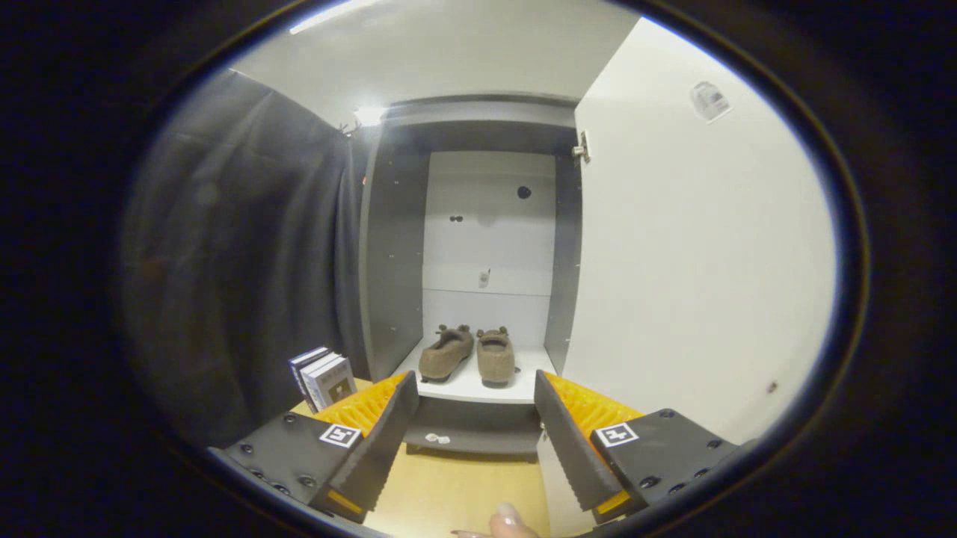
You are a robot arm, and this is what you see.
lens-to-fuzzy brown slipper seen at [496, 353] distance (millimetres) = 437
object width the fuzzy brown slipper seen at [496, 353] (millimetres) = 67
